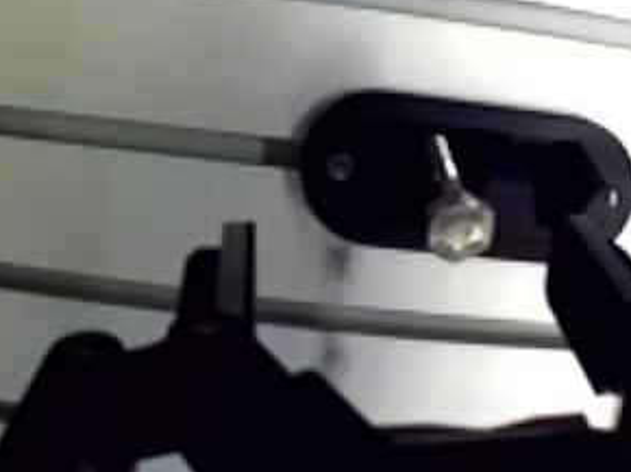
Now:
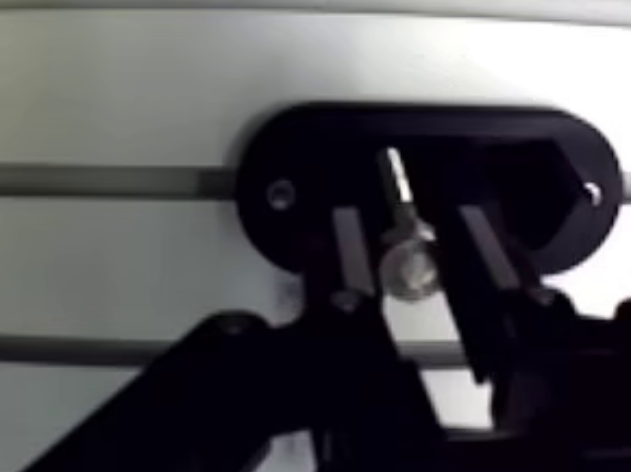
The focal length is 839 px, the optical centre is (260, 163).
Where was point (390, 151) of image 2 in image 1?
[439, 138]
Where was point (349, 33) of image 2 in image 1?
[411, 33]
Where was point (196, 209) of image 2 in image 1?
[263, 174]
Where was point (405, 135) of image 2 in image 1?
[453, 127]
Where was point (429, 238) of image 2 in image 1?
[476, 207]
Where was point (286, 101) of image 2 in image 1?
[351, 86]
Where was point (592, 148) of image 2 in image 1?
[613, 155]
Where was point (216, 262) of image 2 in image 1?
[276, 222]
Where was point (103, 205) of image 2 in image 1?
[178, 162]
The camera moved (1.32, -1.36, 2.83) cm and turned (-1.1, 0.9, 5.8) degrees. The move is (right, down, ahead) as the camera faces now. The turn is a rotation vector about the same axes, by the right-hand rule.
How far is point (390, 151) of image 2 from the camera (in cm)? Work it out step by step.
In image 1: (439, 138)
Lens distortion: small
Corrected for the turn = (439, 138) rotated by (1.1, -0.9, -5.8) degrees = (421, 105)
Shift in y = 105 - 151 = -46 px
Pixels from centre = 105 - 163 = -58 px
Depth = (focal length * move down - pixels from centre * move ahead) / shift = (839 * (-1.36) - (-58) * 2.83) / (-46) = (-1141.04 - (-164.14)) / (-46) = -976.9 / (-46) = 21.2 cm
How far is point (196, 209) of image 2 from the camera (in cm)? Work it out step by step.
In image 1: (263, 174)
Lens distortion: small
Corrected for the turn = (263, 174) rotated by (1.1, -0.9, -5.8) degrees = (250, 158)
Shift in x = 250 - 196 = 54 px
Pixels from centre = 250 - 260 = -10 px
Depth = (focal length * move right - pixels from centre * move ahead) / shift = (839 * 1.32 - (-10) * 2.83) / 54 = (1107.48 - (-28.3)) / 54 = 1135.78 / 54 = 21.0 cm
